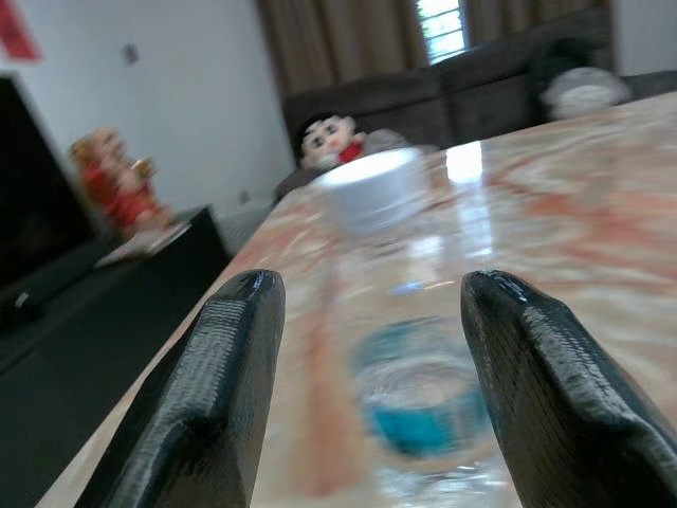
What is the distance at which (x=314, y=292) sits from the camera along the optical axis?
0.387 meters

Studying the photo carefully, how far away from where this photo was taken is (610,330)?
0.234m

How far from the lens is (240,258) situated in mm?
547

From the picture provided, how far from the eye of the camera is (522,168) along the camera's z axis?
0.544m

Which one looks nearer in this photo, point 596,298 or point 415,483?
point 415,483

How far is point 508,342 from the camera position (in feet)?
0.247

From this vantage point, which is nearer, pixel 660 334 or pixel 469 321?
pixel 469 321

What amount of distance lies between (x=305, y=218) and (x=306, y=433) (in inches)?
16.84

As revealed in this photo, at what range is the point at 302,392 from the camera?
26.3cm

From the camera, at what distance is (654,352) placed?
0.695 feet

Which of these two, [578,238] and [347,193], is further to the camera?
[578,238]

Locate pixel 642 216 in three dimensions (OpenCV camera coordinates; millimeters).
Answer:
(244, -29, 344)

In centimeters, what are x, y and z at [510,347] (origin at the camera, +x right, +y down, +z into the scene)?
(3.0, 1.7, 7.5)

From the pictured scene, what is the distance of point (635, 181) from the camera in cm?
41.2

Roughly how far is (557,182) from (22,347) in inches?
40.07

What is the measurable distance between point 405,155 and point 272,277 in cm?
6.2

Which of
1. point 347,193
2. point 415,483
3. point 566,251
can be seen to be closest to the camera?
point 347,193

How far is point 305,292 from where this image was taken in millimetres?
393

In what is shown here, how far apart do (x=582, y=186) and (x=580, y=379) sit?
0.440 m

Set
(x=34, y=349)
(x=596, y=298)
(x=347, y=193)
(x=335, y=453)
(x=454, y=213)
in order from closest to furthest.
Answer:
(x=347, y=193) < (x=335, y=453) < (x=596, y=298) < (x=454, y=213) < (x=34, y=349)

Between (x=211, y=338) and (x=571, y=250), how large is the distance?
1.073 feet

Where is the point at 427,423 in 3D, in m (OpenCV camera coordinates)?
(0.029, 0.058, 0.144)

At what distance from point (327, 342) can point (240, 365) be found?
24.7 cm
